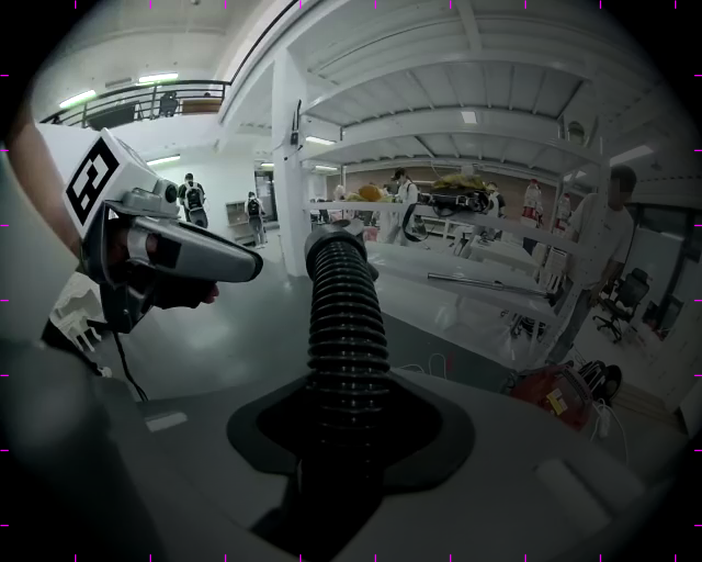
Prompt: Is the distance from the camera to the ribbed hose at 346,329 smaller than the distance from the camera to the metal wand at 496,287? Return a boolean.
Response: true

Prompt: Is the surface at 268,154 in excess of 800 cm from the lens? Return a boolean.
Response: false

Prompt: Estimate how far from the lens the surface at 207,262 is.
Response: around 9.5 cm

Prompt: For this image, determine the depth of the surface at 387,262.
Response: around 111.9 cm

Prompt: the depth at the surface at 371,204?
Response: around 97.1 cm

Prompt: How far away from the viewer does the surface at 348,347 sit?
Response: around 7.2 cm

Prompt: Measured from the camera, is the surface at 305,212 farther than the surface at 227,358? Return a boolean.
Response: true

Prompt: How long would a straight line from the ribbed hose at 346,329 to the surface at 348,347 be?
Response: around 0.8 cm

